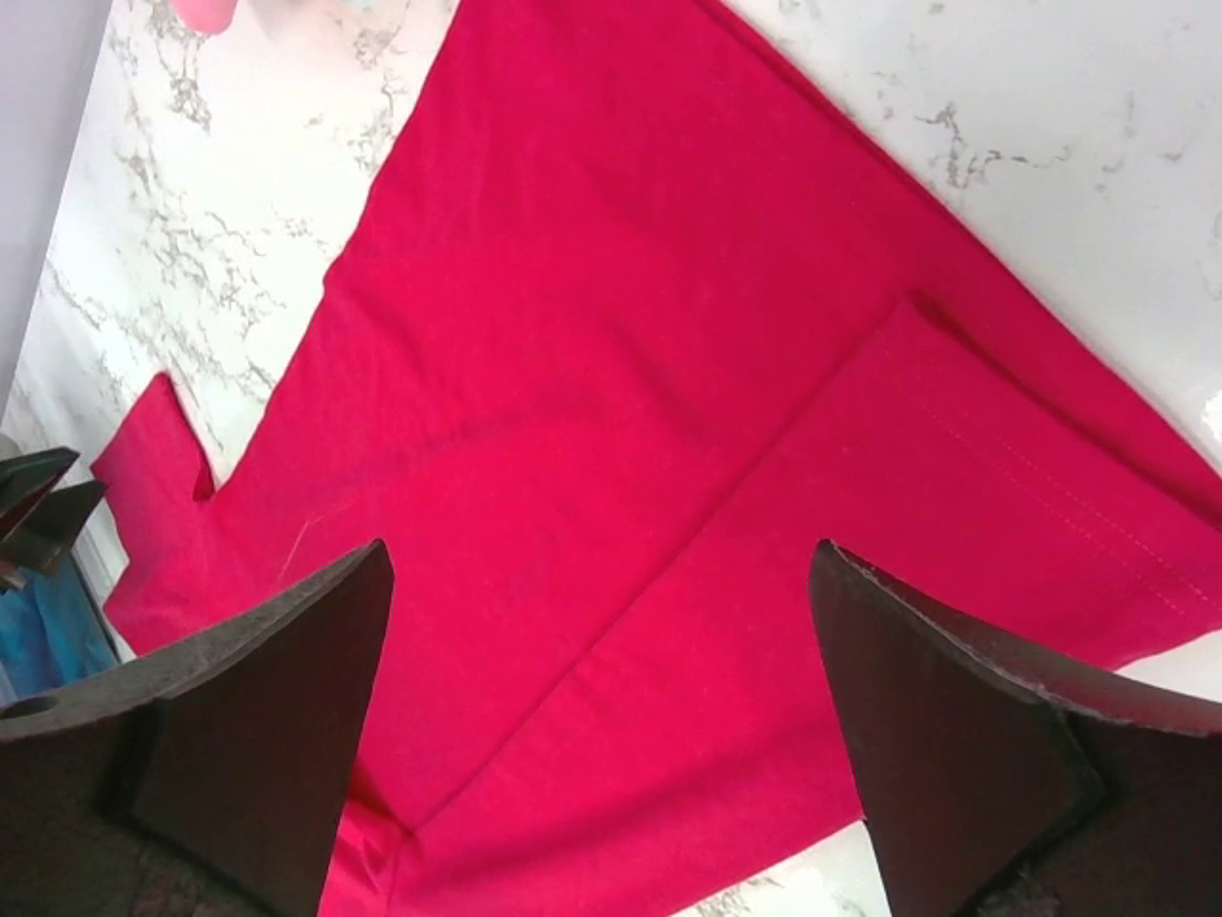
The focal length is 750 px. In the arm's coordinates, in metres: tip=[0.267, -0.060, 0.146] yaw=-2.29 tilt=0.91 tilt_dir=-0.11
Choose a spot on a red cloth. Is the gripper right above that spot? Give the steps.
Red cloth: at (646, 339)
Where the gripper would land: (827, 470)
Gap right in the picture ~ -0.073 m
Gap up in the picture ~ 0.044 m
Picture right, in the arm's axes = (cos(yaw), sin(yaw)) = (cos(-2.29), sin(-2.29)) = (-0.659, -0.752)
Picture up, in the arm's axes = (-sin(yaw), cos(yaw)) = (0.752, -0.659)
Move = gap right * picture right + gap up * picture up = -0.073 * (-0.659, -0.752) + 0.044 * (0.752, -0.659) = (0.081, 0.026) m
Target = tip + move = (0.267, -0.060) + (0.081, 0.026) = (0.348, -0.034) m
Distance to move = sqrt(0.081**2 + 0.026**2) = 0.085 m
Lined up (within 0.02 m)? 0.085 >= 0.02, so no
